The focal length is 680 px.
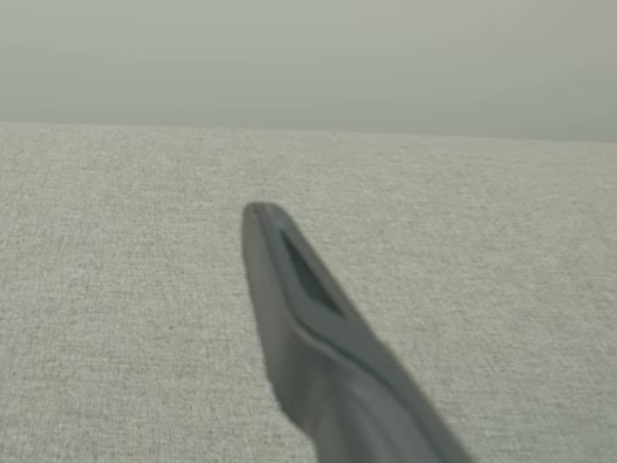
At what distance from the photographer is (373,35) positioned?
69.3cm

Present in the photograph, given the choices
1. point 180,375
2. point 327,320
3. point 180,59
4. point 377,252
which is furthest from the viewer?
point 180,59

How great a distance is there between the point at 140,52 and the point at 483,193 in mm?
383

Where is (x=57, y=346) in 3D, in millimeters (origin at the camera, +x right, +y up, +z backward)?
(-102, -50, -270)

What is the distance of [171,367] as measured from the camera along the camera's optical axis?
27.5 centimetres

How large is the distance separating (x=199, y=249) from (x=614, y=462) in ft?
0.591

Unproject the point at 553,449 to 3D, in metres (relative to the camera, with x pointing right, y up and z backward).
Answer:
(0.083, -0.078, -0.284)

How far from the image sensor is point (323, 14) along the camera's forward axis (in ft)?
2.209

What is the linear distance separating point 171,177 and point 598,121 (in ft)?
1.742

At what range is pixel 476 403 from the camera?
294 mm

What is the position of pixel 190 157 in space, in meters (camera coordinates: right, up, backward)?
(-0.073, 0.048, -0.430)

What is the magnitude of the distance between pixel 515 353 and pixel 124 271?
0.170m

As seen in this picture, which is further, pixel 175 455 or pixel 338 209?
pixel 338 209

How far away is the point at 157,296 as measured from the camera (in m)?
0.307

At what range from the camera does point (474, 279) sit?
14.12 inches

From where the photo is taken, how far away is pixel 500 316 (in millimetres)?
339

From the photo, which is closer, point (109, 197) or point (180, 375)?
point (180, 375)

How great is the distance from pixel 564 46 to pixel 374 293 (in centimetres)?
48.9

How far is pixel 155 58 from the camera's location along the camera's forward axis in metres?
0.673

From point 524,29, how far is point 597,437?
50.7 cm

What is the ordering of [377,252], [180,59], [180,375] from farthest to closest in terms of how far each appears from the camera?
[180,59]
[377,252]
[180,375]

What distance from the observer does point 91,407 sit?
0.251m

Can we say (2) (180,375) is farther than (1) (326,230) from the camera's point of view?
No
